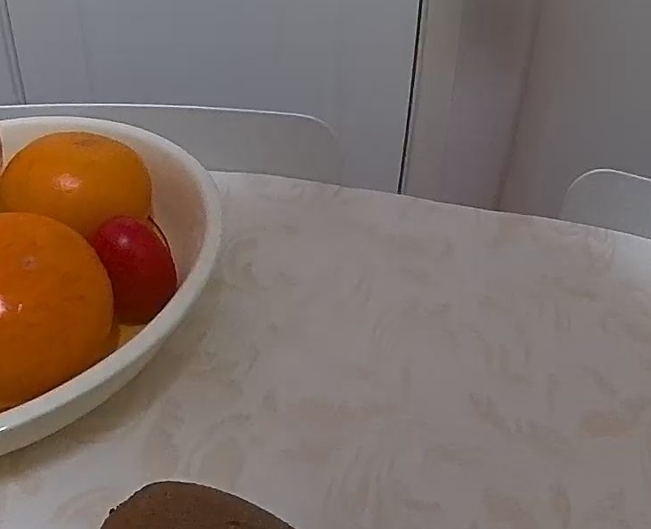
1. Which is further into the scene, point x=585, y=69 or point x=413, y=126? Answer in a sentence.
Point x=413, y=126 is farther.
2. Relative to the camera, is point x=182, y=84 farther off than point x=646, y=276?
yep
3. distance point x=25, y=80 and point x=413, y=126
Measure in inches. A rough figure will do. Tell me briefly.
Estimated: 30 inches.
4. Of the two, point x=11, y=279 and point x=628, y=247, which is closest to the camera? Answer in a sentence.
Point x=11, y=279 is closer.
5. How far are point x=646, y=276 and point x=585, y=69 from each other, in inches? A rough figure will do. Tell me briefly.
Roughly 24 inches in a straight line.
